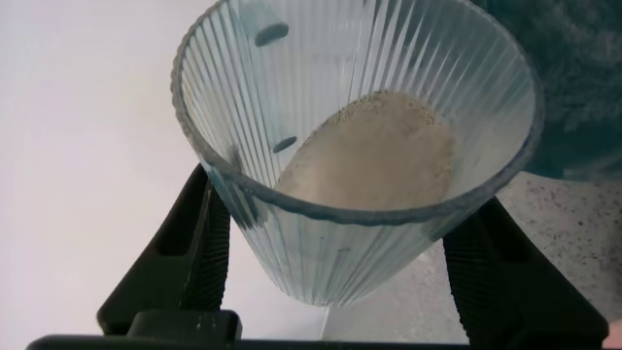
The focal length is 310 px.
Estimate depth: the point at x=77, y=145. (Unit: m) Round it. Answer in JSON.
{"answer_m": 0.33}
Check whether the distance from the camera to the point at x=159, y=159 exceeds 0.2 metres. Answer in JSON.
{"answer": true}
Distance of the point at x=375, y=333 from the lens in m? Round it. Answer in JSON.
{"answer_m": 0.63}
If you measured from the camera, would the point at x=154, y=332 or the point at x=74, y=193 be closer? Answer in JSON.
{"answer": "point at x=154, y=332"}
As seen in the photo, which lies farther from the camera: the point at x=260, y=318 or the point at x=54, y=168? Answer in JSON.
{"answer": "point at x=260, y=318"}
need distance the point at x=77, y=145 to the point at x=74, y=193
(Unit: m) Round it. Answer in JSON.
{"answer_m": 0.07}
